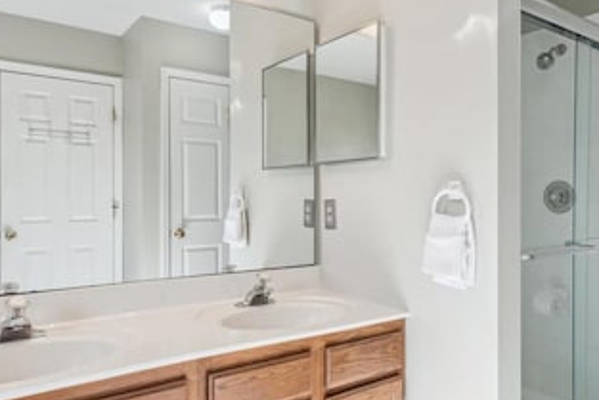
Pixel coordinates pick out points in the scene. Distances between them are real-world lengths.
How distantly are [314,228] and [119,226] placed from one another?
85 centimetres

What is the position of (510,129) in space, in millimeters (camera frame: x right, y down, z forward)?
(674, -228, 1544)

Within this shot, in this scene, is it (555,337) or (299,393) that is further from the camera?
(555,337)

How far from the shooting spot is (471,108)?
62.4 inches

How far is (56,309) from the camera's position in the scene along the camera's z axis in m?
1.71

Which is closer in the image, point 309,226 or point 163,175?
point 163,175

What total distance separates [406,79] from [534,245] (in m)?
0.88

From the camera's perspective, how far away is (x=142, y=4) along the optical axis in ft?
6.10

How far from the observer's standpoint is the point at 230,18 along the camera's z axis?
2.04m

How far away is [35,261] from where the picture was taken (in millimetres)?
1688

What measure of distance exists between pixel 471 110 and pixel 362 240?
2.38ft

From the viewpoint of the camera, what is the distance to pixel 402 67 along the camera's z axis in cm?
184

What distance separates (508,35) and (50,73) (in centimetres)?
148

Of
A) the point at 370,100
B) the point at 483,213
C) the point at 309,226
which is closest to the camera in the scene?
the point at 483,213

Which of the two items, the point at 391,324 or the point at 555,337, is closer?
the point at 391,324

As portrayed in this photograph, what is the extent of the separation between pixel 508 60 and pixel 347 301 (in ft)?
3.56

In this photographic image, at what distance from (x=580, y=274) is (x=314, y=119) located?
1.41 m

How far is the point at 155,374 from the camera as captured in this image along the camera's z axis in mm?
1357

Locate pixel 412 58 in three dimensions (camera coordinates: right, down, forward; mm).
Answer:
(420, -521, 1796)

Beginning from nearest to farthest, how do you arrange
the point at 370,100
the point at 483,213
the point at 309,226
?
the point at 483,213
the point at 370,100
the point at 309,226

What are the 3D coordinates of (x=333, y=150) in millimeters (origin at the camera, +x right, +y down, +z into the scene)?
(156, -215, 2122)

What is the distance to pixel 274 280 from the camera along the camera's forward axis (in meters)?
2.18

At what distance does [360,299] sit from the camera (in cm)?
206
